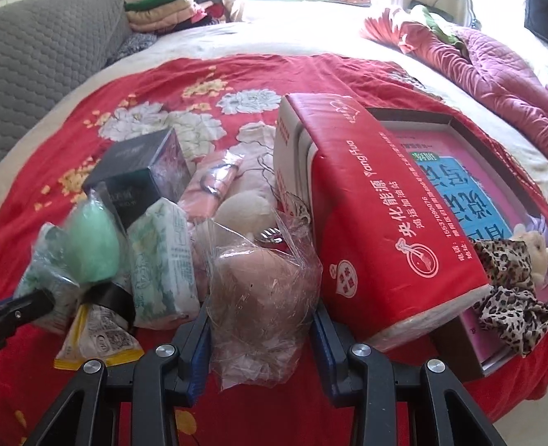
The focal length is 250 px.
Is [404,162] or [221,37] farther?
[221,37]

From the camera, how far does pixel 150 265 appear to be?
14.0cm

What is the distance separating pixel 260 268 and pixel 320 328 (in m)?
0.031

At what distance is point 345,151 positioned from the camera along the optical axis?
0.131m

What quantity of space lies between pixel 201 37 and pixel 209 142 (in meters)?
1.074

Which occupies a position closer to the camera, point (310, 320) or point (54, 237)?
point (310, 320)

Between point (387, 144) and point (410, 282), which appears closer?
point (410, 282)

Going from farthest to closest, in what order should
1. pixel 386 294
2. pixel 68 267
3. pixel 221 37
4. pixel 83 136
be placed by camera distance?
pixel 221 37
pixel 83 136
pixel 68 267
pixel 386 294

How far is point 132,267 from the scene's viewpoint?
150 mm

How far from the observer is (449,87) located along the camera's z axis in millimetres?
538

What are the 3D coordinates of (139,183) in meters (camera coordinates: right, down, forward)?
(-0.102, -0.032, 0.174)

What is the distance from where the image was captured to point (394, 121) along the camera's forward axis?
30.1 centimetres

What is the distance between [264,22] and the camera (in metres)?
1.240

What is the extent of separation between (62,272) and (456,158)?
434 millimetres

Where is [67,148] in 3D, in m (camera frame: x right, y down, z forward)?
(-0.359, -0.137, 0.321)

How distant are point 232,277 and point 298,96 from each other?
0.495ft

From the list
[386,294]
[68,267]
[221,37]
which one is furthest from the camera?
[221,37]

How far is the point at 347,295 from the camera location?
0.100 metres

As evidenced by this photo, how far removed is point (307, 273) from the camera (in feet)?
0.314

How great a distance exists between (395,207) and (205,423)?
0.525 feet

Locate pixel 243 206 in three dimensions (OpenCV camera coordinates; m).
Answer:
(-0.019, -0.010, 0.153)

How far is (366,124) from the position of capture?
0.156 meters

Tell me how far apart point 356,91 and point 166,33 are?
63.84 inches
